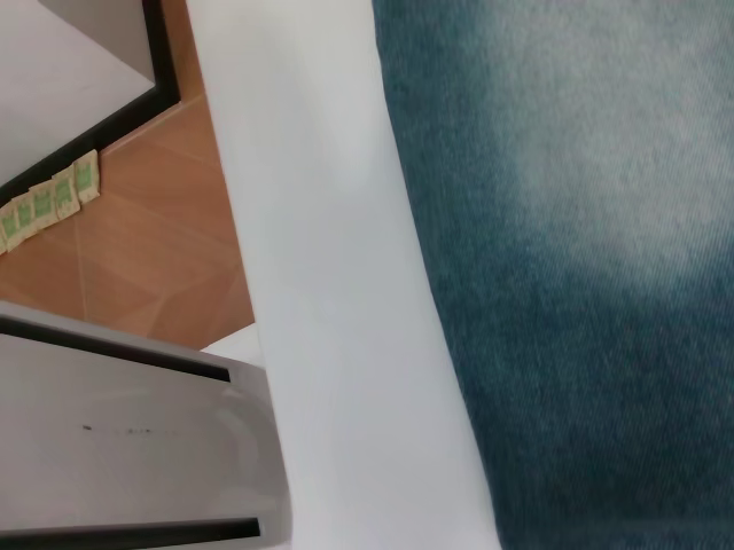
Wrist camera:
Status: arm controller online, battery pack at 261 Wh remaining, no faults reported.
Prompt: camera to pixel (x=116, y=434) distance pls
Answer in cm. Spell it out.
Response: fifty-one centimetres

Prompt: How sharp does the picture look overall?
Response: Rather soft and slightly blurry.

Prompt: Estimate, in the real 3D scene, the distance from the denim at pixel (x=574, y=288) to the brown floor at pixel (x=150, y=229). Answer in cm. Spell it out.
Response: one hundred twenty-one centimetres

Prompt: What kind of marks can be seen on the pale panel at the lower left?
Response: It has a few small dark smudges or scuffs on it.

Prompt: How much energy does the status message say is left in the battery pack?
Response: 261 Wh

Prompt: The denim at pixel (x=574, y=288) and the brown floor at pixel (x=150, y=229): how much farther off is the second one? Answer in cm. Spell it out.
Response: one hundred ten centimetres

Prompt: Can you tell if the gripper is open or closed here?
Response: No, the gripper can't be clearly seen.

